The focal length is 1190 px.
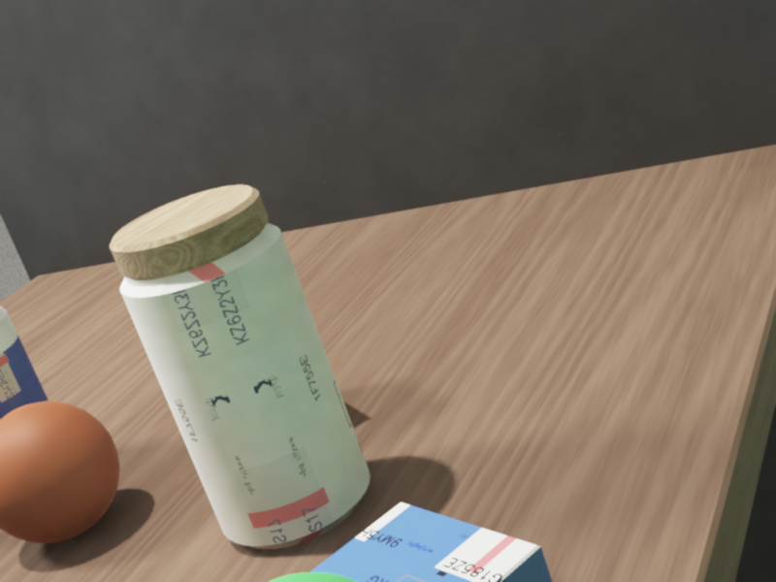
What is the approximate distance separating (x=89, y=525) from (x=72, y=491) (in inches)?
1.08

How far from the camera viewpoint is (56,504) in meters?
0.53

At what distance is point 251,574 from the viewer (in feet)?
1.59

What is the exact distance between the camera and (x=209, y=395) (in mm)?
465

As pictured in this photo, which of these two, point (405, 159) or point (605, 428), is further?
point (405, 159)

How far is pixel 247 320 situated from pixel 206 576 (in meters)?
0.12

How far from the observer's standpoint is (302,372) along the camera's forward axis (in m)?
0.47

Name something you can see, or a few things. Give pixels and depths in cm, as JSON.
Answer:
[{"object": "jar", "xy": [242, 366], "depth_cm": 46.1}]

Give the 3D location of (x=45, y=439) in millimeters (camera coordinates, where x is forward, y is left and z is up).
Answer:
(536, 155, -67)

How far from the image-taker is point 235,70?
904 mm

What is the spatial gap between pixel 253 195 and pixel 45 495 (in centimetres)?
17.5

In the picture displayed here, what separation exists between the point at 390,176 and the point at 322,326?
0.20 m

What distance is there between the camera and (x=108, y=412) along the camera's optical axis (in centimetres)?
70.5

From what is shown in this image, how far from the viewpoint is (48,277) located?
1.06 metres

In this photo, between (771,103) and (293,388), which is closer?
(293,388)

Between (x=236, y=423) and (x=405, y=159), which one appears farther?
(x=405, y=159)

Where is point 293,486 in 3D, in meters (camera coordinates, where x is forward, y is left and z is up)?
(0.480, 0.038, -0.079)

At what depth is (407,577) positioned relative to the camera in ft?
1.29
